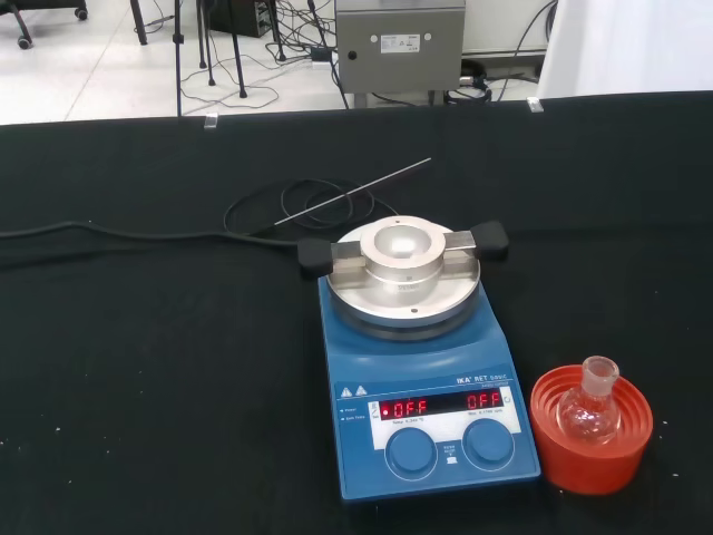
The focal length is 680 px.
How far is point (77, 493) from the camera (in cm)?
55.8
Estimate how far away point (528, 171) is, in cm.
91.5
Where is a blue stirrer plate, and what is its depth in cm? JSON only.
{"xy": [420, 372], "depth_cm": 57.5}
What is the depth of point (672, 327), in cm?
68.8
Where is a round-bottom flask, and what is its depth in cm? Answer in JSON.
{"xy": [589, 407], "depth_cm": 54.1}
